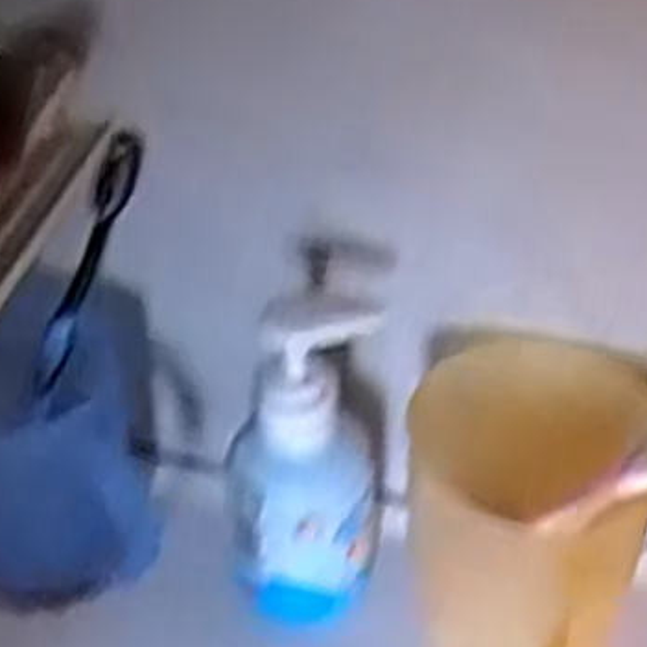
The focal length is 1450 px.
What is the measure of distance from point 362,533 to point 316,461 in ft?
0.135

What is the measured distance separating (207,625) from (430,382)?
0.426 ft

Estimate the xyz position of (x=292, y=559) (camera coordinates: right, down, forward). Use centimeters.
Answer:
(-1.2, 8.7, 53.0)

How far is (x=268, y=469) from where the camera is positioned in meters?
0.513

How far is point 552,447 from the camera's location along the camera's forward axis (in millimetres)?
530

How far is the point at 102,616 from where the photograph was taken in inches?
21.55

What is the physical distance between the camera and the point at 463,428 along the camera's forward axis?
52.9cm

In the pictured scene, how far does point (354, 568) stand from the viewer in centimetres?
53.9

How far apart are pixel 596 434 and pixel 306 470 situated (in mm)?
106

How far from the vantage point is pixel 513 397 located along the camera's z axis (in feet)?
1.716

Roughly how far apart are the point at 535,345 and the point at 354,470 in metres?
0.079

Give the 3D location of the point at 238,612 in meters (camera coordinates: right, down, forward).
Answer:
(-0.033, 0.111, 0.554)

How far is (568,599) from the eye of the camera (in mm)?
475

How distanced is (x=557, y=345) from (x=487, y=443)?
0.045 m

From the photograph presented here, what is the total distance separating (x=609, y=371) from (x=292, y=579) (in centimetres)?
14.0

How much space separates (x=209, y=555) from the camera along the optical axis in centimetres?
58.7

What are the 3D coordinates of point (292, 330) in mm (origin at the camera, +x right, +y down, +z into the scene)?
(-11, 3, 490)

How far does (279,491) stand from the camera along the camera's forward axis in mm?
516
